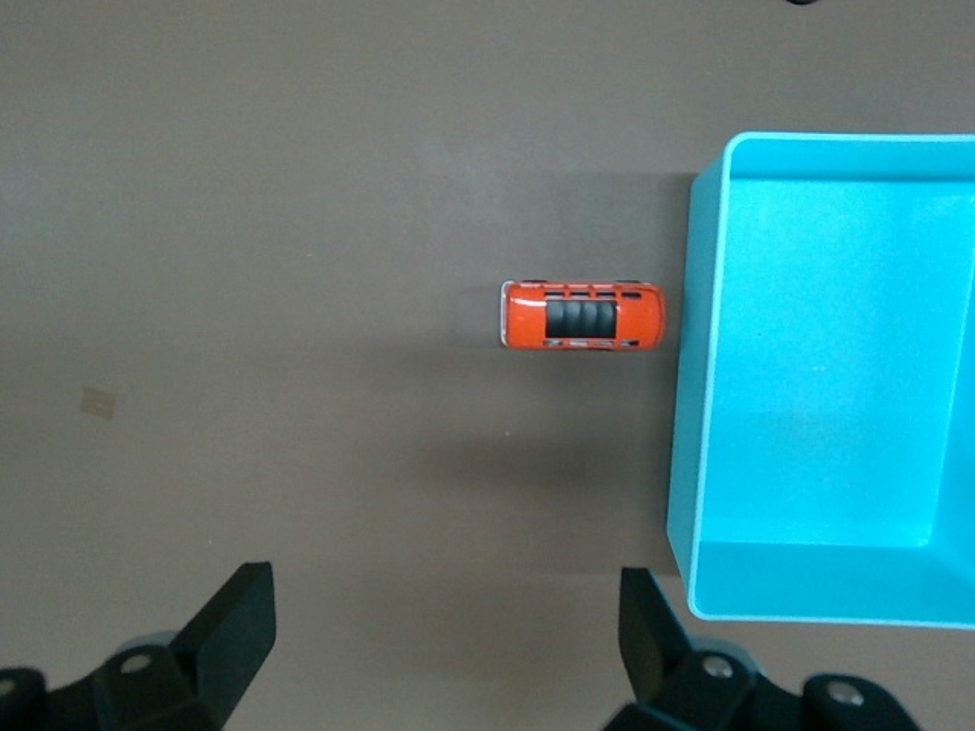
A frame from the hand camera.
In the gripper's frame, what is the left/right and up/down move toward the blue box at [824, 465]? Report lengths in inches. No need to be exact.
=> right by 11 in, down by 2 in
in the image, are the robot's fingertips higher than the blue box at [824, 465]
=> no
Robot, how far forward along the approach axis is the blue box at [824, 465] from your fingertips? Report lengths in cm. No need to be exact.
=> approximately 31 cm
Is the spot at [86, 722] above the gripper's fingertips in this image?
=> no
